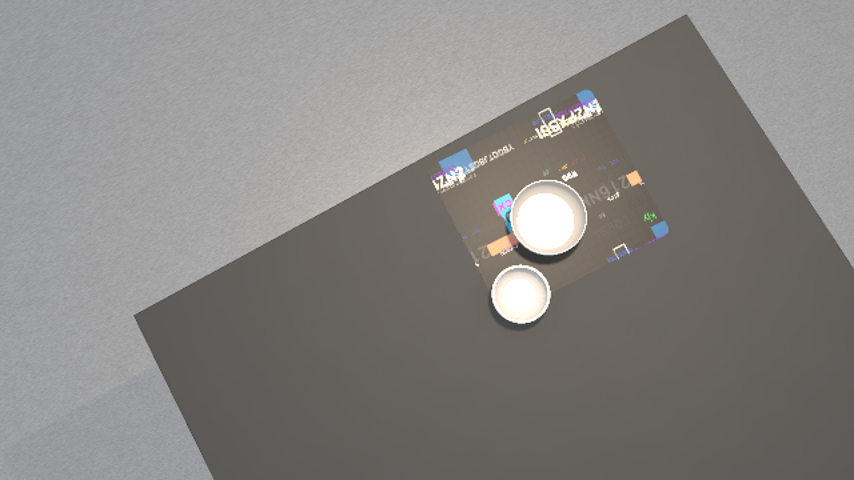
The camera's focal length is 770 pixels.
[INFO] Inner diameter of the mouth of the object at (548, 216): 4.3 in
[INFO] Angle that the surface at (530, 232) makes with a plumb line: 89°
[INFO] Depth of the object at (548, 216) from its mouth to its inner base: 1.4 in
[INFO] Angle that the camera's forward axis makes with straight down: 9°
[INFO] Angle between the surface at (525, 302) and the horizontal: 1°
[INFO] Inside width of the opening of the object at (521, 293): 3.1 in
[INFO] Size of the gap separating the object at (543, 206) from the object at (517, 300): 0.8 in
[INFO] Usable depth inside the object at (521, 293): 0.9 in
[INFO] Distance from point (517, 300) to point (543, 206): 5.9 in
